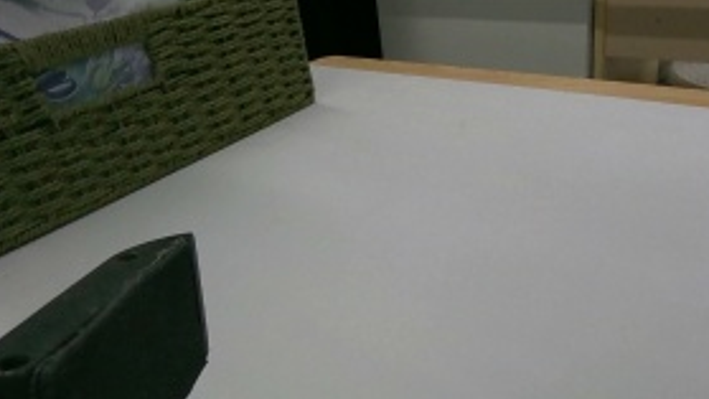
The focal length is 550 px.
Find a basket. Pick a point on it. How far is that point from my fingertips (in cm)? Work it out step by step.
Where the fingertips would meet: at (464, 247), depth ≈ 11.2 cm
Basket: at (3, 166), depth ≈ 34.9 cm
Ahead = object depth - fingertip depth = 34.9 - 11.2 = 23.7 cm
Right of the fingertips ≈ -27.5 cm
Down from the fingertips ≈ -3.8 cm
Distance = √(ahead² + right² + down²) = √(23.7² + (-27.5)² + (-3.8)²) = 36.5 cm
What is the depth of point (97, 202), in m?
0.399
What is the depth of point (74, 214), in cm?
38.8
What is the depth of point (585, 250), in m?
0.284
